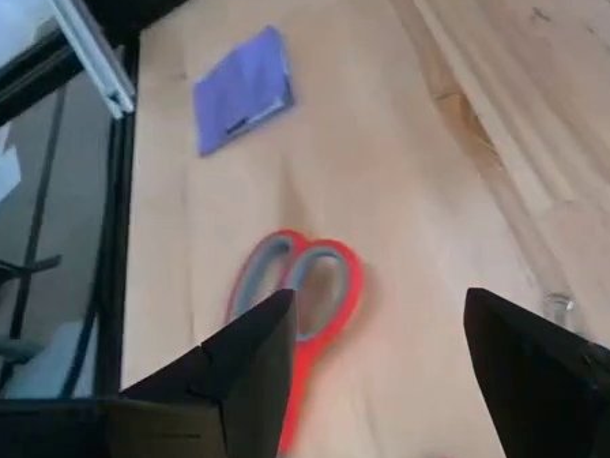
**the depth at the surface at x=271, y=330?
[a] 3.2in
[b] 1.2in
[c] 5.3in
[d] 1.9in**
[a] 3.2in

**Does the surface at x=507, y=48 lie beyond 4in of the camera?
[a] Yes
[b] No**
[a] Yes

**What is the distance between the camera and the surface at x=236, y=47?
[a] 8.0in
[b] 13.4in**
[b] 13.4in

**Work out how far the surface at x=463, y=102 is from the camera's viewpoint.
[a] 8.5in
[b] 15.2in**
[a] 8.5in

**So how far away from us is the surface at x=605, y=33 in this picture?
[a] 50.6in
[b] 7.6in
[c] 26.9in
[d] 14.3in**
[b] 7.6in

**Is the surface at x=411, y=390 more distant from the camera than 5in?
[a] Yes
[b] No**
[a] Yes

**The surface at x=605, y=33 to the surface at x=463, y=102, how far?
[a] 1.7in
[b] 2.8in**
[b] 2.8in

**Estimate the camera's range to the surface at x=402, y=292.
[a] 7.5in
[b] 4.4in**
[a] 7.5in

